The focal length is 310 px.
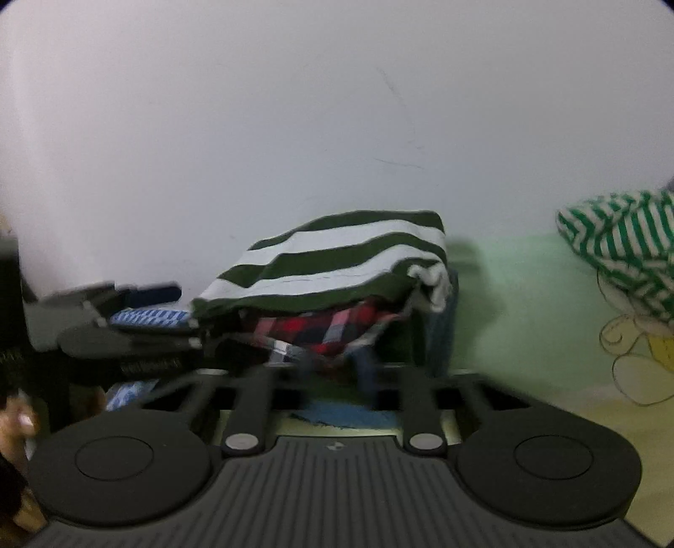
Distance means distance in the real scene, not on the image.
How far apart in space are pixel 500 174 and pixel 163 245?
52.4 cm

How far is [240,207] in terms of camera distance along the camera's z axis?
410 mm

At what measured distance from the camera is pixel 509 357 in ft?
0.740

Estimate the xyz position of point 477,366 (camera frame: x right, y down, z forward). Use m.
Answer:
(0.118, 0.076, 0.233)

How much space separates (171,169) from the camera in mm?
391

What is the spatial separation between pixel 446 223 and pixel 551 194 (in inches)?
5.28

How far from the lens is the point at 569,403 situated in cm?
16.8

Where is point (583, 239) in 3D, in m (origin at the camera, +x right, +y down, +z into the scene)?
(0.253, -0.037, 0.242)

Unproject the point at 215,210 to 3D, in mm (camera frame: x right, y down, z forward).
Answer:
(-174, -94, 421)

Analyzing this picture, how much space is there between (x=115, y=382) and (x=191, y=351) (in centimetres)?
5.1

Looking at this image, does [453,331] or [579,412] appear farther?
[453,331]

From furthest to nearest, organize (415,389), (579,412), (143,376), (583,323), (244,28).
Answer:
(244,28) → (583,323) → (579,412) → (143,376) → (415,389)

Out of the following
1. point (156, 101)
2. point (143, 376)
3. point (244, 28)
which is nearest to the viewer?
point (143, 376)

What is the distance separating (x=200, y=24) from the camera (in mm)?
253

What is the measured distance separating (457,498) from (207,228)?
472 millimetres

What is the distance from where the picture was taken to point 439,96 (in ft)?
0.867

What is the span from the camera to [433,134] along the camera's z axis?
0.290 meters

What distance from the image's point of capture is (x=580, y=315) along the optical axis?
221mm

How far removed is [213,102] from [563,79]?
399 millimetres

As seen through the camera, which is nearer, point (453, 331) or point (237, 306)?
point (237, 306)

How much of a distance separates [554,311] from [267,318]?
25.4 centimetres

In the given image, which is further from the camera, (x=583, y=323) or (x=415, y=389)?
(x=583, y=323)

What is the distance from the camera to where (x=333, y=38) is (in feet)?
0.829
